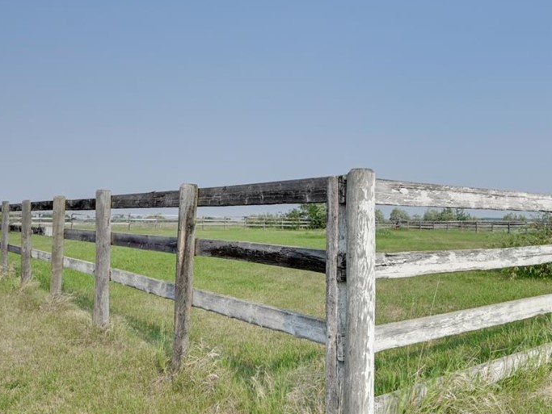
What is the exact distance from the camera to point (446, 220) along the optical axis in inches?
1162

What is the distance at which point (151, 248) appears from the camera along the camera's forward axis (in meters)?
6.91

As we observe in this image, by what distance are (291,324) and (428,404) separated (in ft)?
3.68

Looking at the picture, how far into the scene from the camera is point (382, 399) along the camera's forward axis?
11.2 ft

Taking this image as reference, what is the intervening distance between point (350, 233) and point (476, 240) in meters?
25.0

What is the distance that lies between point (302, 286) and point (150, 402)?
9.06 metres

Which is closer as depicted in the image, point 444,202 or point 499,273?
point 444,202

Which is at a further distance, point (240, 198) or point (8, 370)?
point (8, 370)

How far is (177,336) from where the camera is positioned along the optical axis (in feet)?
17.6

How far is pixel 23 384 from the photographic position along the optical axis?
5.62 metres

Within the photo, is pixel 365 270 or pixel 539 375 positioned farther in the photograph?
pixel 539 375

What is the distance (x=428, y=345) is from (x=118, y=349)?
3436 millimetres

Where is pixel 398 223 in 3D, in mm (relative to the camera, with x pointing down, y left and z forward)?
(184, -1275, 5361)

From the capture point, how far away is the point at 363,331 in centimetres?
325

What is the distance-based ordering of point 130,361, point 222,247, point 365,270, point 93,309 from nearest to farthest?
point 365,270 < point 222,247 < point 130,361 < point 93,309

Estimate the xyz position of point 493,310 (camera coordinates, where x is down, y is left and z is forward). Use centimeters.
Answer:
(86, -179, 412)

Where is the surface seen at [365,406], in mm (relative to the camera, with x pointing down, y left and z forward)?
(1233, -566, 3247)

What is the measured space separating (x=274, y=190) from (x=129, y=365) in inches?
108

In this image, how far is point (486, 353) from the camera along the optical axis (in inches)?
213

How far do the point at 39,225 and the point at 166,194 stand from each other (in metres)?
7.74

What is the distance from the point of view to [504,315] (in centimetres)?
418

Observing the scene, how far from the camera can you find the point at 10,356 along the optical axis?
6.65 meters

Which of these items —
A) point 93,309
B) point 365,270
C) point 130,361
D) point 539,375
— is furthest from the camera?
point 93,309
